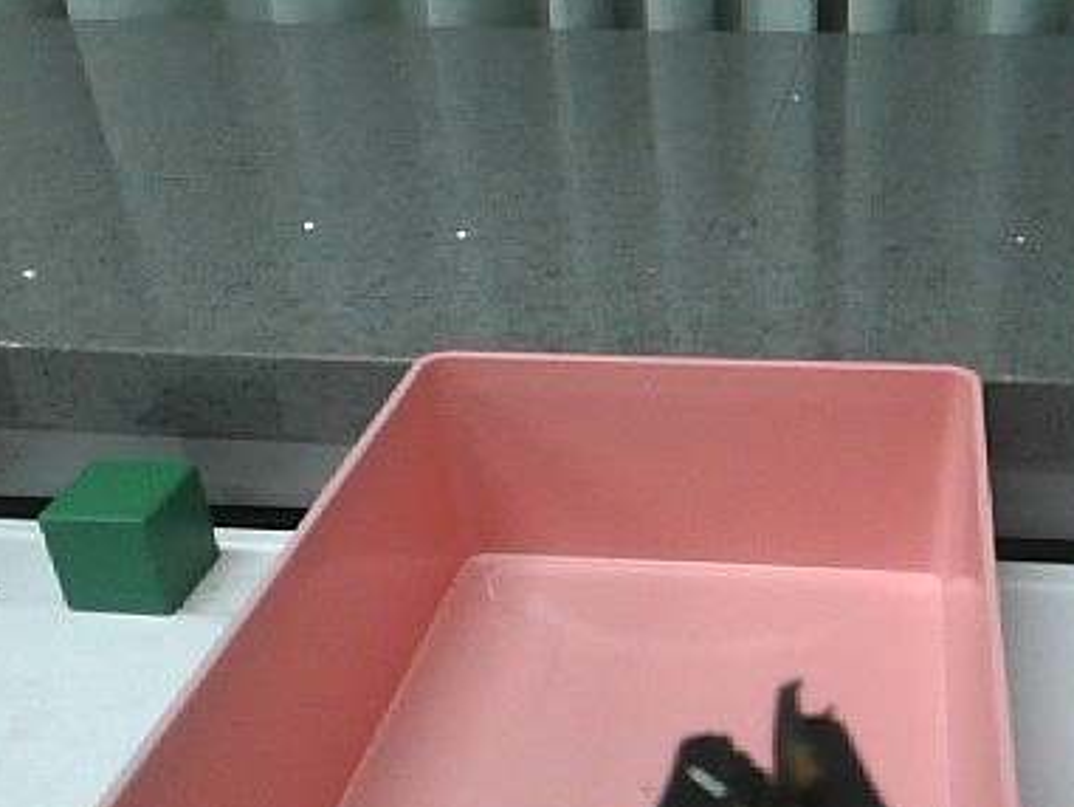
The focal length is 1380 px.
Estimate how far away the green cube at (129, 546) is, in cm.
61.1
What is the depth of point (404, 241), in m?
0.735
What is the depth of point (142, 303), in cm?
66.5
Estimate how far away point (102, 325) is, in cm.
64.4
